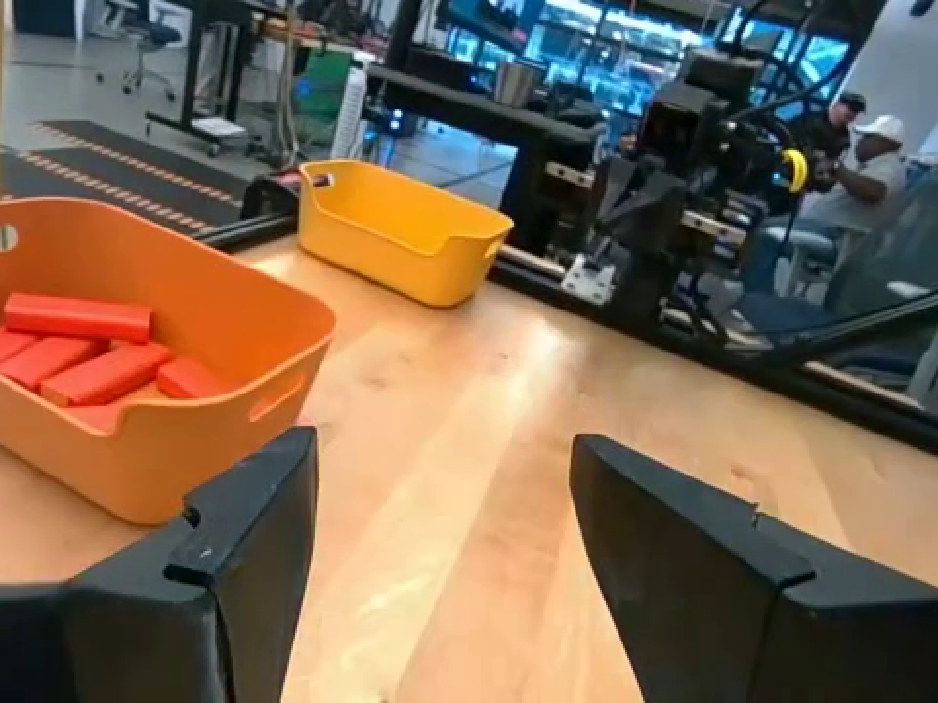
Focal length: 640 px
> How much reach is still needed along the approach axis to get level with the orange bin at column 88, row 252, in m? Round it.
Roughly 0.29 m ahead of the tips.
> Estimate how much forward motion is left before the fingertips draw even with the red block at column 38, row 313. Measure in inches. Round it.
10 in more.
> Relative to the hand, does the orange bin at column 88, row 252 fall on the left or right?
Left, as far as I can tell.
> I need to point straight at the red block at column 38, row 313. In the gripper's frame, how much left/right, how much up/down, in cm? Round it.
Shift 21 cm left and 4 cm down.
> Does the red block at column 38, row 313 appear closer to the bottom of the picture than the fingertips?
No.
